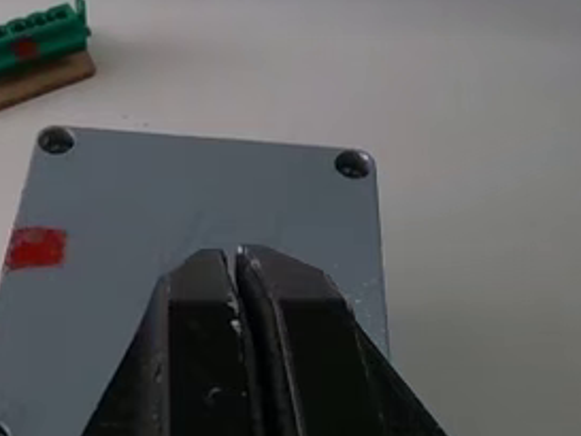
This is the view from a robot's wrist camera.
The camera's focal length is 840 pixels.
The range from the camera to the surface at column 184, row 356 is 7.0 cm.
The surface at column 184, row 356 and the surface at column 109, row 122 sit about 19.5 cm from each other.
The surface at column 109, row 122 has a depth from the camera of 25.5 cm.
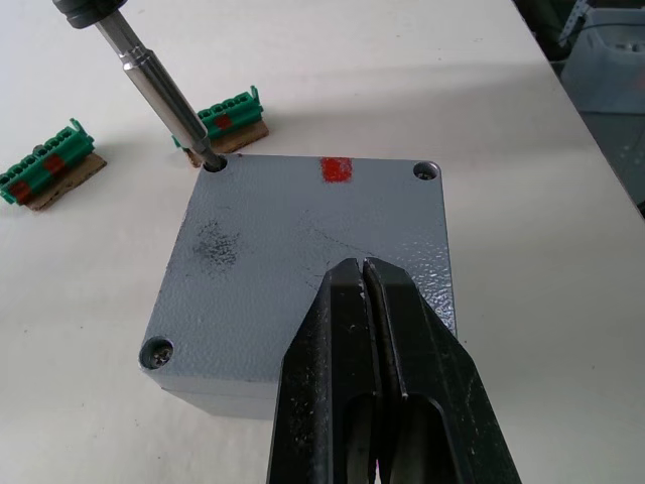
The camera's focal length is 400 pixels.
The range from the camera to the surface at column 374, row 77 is 23.7 cm.
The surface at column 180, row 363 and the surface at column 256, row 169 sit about 6.3 cm from each other.
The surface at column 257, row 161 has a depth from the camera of 12.9 cm.
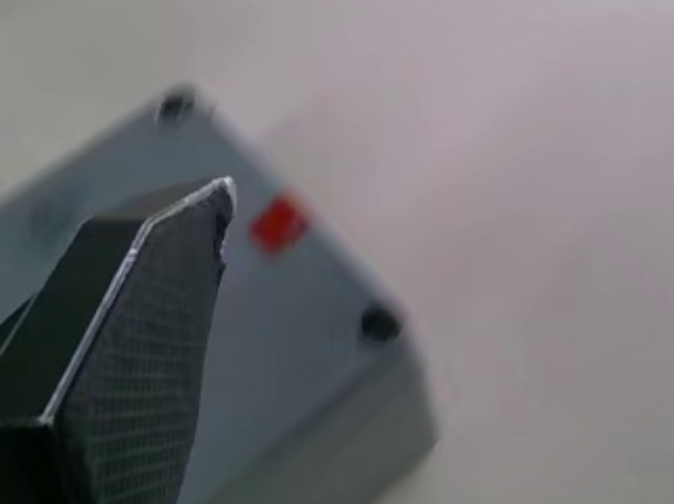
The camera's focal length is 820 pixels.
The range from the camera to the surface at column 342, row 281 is 13.6 cm.
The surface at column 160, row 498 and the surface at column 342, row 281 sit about 6.0 cm from each other.
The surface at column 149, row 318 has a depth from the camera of 7.9 cm.
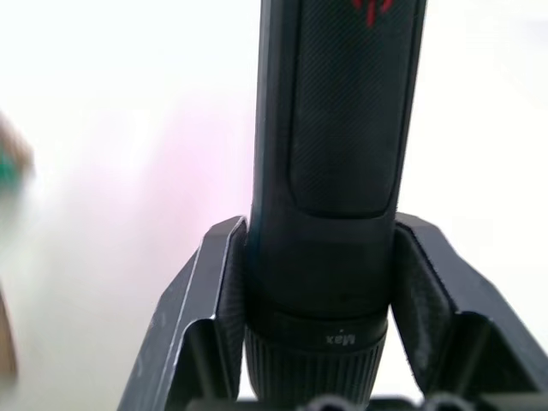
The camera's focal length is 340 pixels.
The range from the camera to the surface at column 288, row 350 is 7.6 cm.
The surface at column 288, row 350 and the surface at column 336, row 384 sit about 1.4 cm from each other.
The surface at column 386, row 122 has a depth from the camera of 6.6 cm.
